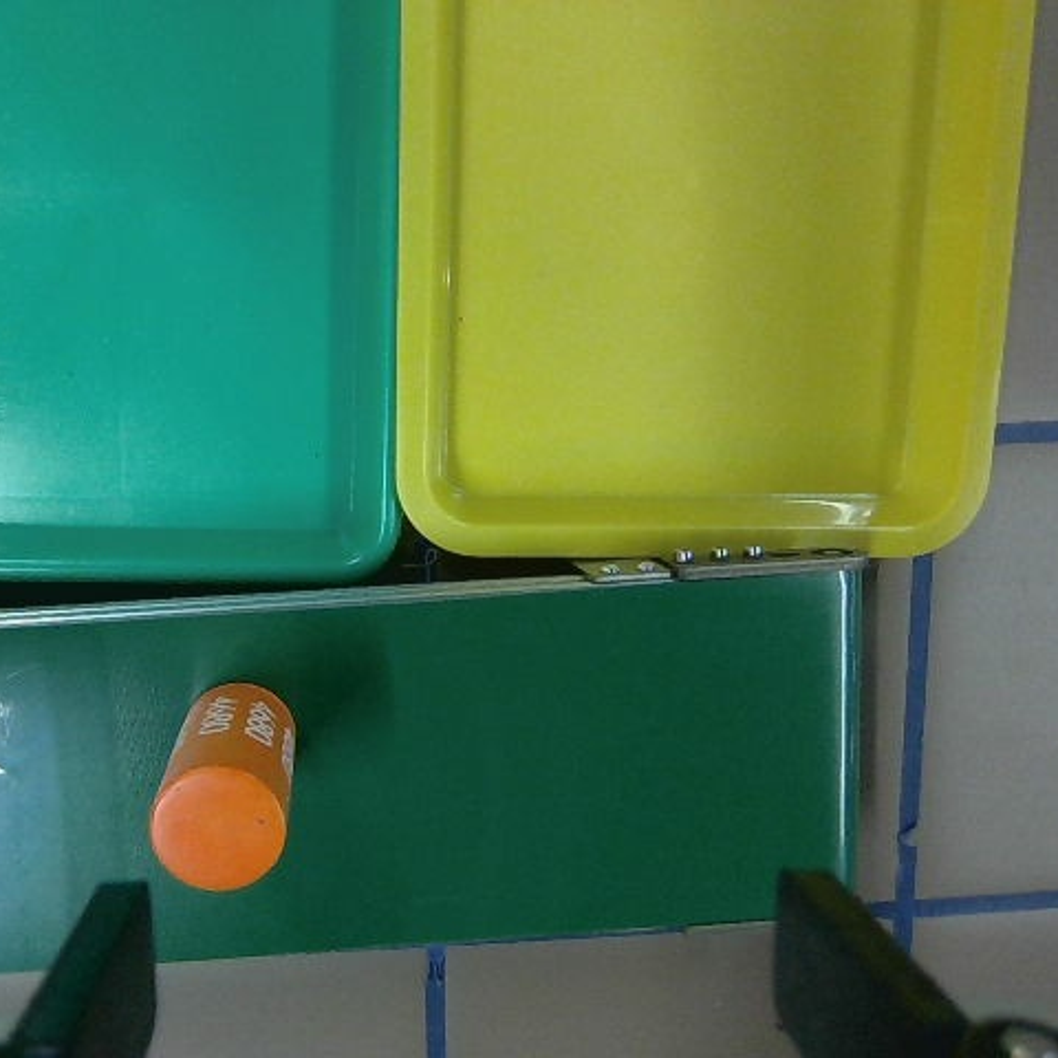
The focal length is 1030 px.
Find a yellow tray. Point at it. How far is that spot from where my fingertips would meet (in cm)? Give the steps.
Where the fingertips would meet: pixel (456, 898), depth ≈ 16.0 cm
Yellow tray: pixel (708, 230), depth ≈ 46.1 cm
Ahead = object depth - fingertip depth = 46.1 - 16.0 = 30.1 cm
Right of the fingertips ≈ 13.5 cm
Down from the fingertips ≈ -19.2 cm
Total distance = √(ahead² + right² + down²) = √(30.1² + 13.5² + (-19.2)²) = 38.2 cm
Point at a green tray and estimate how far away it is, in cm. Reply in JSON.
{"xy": [100, 225], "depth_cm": 45.0}
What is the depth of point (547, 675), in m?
0.419
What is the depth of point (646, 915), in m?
0.439
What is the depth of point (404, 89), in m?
0.423
